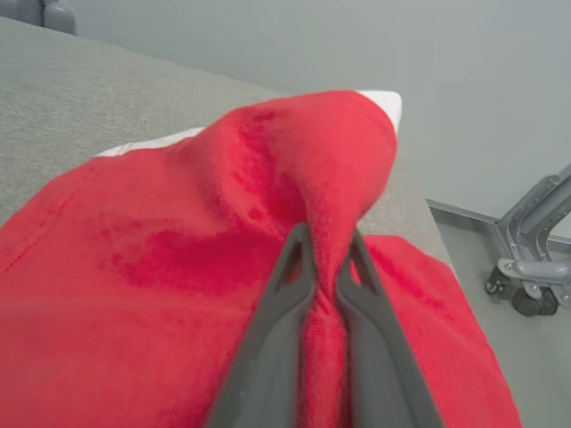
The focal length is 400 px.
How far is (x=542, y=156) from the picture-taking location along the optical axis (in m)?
0.760

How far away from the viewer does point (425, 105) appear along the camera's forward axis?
27.16 inches

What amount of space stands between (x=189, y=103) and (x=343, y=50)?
0.388 metres

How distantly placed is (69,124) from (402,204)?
0.254 metres

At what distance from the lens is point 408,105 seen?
68.9 cm

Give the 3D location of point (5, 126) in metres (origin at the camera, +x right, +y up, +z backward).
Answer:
(-0.164, 0.051, -0.246)

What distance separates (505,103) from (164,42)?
0.592 metres

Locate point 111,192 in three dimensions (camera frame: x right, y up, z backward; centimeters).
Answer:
(-7.4, 0.9, -17.7)

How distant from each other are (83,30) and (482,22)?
0.611 metres

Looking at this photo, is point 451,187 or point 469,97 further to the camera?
point 451,187

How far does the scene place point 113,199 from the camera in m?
0.172

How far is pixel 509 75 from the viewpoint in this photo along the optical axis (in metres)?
0.642

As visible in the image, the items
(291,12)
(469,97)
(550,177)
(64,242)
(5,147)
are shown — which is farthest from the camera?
(550,177)

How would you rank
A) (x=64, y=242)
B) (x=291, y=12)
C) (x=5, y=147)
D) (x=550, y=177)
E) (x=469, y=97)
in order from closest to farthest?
(x=64, y=242) → (x=5, y=147) → (x=291, y=12) → (x=469, y=97) → (x=550, y=177)

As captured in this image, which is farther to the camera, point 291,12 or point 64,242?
point 291,12

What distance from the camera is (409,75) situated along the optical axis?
0.652 metres

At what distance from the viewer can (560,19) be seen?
0.574m

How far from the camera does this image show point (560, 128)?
71.3 centimetres

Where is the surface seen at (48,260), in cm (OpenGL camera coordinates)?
(-8.6, -1.7, -15.3)

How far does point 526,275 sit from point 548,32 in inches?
18.02

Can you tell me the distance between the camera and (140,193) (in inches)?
6.72

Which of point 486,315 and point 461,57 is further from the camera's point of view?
point 486,315

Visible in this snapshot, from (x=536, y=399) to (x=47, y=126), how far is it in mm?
799
